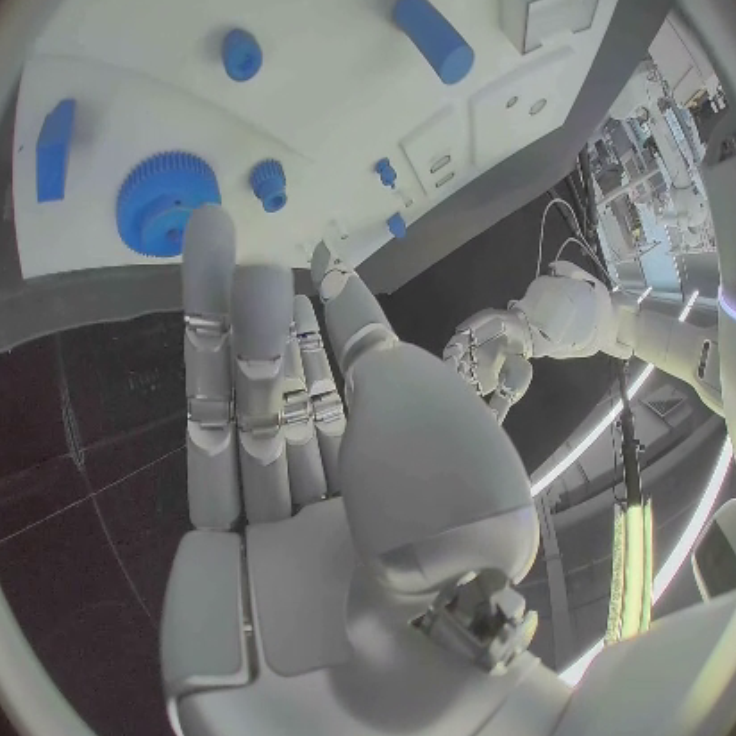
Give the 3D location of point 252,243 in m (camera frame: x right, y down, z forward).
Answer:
(-0.105, -0.089, 0.192)

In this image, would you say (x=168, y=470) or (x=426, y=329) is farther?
(x=426, y=329)

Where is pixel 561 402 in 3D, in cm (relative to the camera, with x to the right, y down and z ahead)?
(106.9, 16.9, 107.5)

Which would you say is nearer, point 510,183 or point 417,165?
point 417,165

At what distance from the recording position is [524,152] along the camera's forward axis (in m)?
0.256

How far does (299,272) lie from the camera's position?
12.00 inches

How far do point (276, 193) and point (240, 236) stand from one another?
0.071 m

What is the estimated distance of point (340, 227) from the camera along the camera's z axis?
0.840 ft

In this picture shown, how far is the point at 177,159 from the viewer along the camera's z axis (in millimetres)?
79

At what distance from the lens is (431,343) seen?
1081mm

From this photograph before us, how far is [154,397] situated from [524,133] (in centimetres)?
89.6

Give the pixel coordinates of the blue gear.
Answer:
(165, 202)

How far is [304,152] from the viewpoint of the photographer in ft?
0.438

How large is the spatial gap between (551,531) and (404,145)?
10.468 ft

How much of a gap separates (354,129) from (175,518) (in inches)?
29.79

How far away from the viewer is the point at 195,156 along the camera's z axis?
0.088 meters

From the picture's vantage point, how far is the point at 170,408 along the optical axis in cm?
54.4

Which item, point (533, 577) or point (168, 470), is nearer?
point (168, 470)
